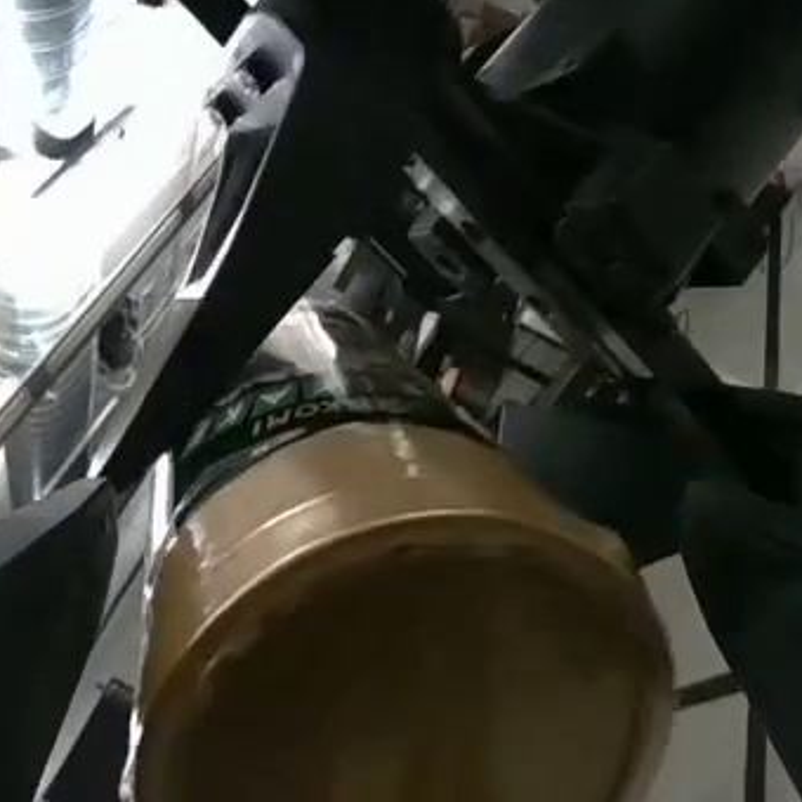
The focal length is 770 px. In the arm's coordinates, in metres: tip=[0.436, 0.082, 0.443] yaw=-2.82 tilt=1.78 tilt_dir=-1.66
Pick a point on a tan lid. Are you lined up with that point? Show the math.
Tan lid: pixel (409, 647)
Going straight down, the gripper lands at: (408, 517)
Offset right in the picture ≈ -0.011 m
Offset up in the picture ≈ -0.029 m
Picture right, in the arm's axes = (cos(yaw), sin(yaw)) = (cos(-2.82), sin(-2.82)) = (-0.949, -0.316)
Picture up, in the arm's axes = (-sin(yaw), cos(yaw)) = (0.316, -0.949)
Move = offset right × picture right + offset up × picture up = -0.011 × (-0.949, -0.316) + (-0.029) × (0.316, -0.949) = (0.001, 0.031) m
New position = tip + move = (0.436, 0.082) + (0.001, 0.031) = (0.437, 0.113) m
Distance to move = √(0.001² + 0.031²) = 0.031 m
Lined up (within 0.02 m)? 0.031 ≥ 0.02, so no
